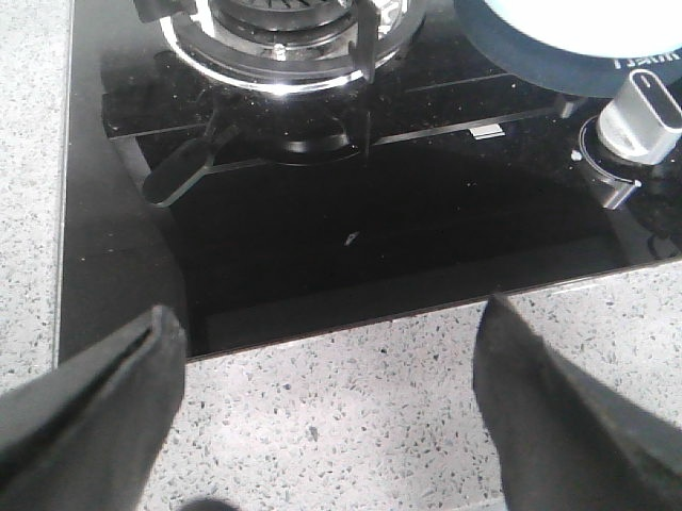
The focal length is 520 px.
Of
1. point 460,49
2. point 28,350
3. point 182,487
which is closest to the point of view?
point 182,487

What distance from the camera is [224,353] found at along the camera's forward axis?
24.4cm

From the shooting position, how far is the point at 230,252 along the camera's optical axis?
26.9 cm

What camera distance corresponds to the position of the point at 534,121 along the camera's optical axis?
12.43 inches

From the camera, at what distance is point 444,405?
0.770 feet

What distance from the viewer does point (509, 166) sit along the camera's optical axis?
299mm

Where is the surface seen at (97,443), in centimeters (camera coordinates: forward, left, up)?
(7.6, 3.5, -3.1)

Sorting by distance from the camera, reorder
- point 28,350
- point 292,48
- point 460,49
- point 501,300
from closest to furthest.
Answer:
point 501,300, point 28,350, point 292,48, point 460,49

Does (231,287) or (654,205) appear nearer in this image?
(231,287)

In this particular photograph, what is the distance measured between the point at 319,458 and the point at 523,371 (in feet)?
0.504

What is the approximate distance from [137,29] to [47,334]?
214 millimetres

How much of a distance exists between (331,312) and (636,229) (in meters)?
0.167

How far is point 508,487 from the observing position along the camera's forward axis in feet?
0.320

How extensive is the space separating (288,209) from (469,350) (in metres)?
0.118

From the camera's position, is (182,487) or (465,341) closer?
(182,487)

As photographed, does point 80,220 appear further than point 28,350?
Yes

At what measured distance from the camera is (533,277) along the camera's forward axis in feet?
0.866

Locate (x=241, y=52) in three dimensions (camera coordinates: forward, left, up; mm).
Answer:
(322, 62, 110)

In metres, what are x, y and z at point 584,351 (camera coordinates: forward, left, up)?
(0.248, -0.114, -0.056)

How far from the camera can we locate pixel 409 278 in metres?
0.263

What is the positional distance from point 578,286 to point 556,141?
0.093 metres

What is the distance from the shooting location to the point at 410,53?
1.133 ft

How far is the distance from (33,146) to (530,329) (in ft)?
1.011
